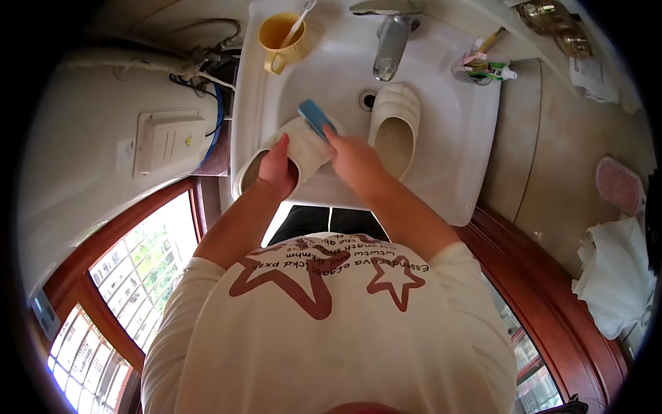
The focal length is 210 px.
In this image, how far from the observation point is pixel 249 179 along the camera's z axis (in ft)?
1.295

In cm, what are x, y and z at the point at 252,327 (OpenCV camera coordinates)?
(-8.3, 10.0, 16.8)

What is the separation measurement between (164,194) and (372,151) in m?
1.089

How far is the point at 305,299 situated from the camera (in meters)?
0.212

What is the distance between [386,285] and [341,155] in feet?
0.820

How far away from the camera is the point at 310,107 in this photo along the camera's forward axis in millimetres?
396

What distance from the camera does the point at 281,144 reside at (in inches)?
14.69

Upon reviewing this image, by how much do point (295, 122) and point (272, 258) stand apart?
29.8cm

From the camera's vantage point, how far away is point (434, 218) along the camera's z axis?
33.4 centimetres

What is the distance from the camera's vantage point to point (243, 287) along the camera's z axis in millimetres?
207

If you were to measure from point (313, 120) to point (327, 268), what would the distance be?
30.1 centimetres

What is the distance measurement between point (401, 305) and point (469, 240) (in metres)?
0.517

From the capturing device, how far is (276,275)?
0.222 m

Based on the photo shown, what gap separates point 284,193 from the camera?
0.405 m

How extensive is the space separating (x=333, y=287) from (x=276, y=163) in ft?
0.840

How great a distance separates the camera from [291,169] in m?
0.400

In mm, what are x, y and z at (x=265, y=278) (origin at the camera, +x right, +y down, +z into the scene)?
(-84, 64, 219)

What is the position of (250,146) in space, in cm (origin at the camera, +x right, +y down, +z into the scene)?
(-19.9, -16.4, 41.4)
